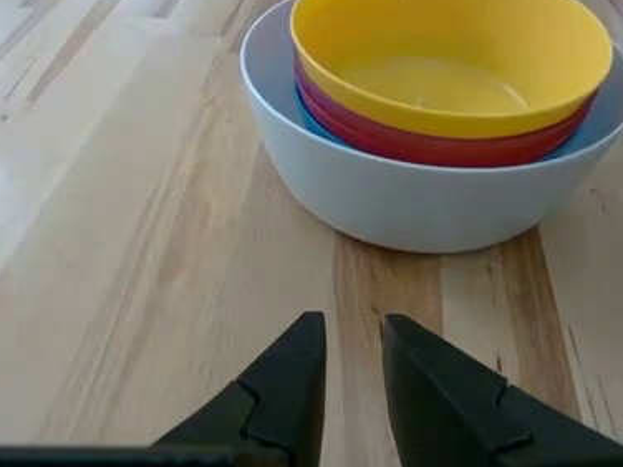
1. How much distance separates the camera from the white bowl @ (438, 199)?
Depth: 18.2 cm.
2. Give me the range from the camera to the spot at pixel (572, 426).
It's about 6.2 cm away.
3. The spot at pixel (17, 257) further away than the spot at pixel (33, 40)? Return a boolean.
false
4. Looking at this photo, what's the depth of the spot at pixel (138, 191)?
Maybe 25.5 cm.
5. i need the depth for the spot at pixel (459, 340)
It's roughly 19.6 cm from the lens.
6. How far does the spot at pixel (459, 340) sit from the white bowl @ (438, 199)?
Straight line: 5.4 cm.
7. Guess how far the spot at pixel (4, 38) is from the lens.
Depth: 36.3 cm.
